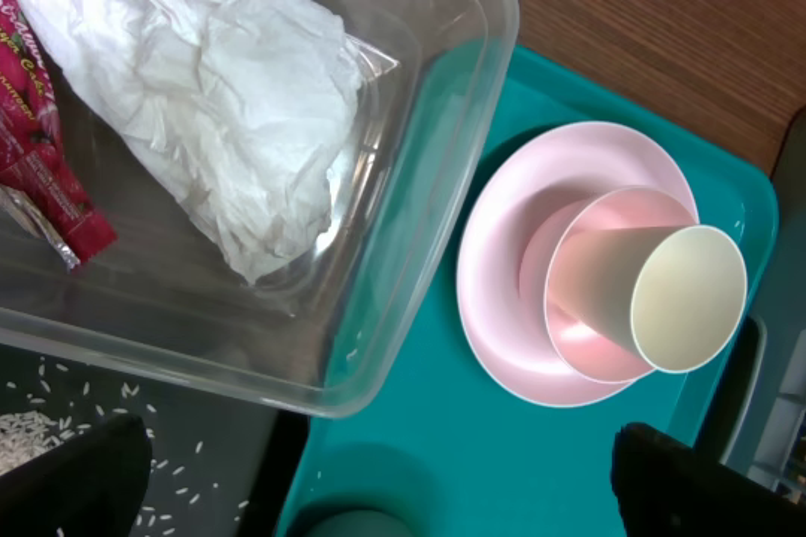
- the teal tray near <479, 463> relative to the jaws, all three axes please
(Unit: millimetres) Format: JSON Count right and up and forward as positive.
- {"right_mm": 68, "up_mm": -199, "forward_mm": 175}
